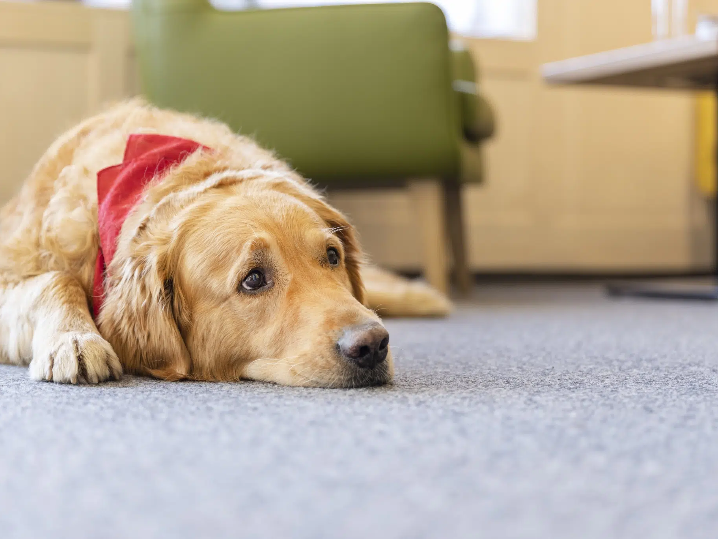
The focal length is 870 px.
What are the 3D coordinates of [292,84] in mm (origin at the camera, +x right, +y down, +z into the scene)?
(-262, -731, 3439)

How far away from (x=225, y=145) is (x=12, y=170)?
2717mm

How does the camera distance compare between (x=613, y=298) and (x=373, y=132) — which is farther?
(x=613, y=298)

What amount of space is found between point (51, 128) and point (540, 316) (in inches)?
103

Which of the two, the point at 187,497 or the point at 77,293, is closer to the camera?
the point at 187,497

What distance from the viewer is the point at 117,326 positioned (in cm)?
168

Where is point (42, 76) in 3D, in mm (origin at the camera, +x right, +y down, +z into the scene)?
(-1564, -952, 4293)

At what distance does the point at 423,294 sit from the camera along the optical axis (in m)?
3.00

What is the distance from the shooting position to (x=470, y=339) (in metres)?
2.38

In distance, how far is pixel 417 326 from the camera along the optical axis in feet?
9.02

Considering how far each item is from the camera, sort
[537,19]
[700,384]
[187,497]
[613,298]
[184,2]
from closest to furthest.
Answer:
[187,497], [700,384], [184,2], [613,298], [537,19]

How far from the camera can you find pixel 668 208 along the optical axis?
5.96 metres

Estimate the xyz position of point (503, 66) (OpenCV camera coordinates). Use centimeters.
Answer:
(89, -125, 536)

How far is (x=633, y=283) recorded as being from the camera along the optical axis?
4887mm

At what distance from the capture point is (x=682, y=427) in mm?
1170

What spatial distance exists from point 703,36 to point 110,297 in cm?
301

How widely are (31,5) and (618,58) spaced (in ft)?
9.06

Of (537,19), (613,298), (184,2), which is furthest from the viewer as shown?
(537,19)

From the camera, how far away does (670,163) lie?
5915mm

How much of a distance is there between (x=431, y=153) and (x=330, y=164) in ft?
1.32

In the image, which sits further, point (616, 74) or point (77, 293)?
point (616, 74)

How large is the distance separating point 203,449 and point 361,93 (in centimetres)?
255

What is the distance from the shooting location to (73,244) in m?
1.80
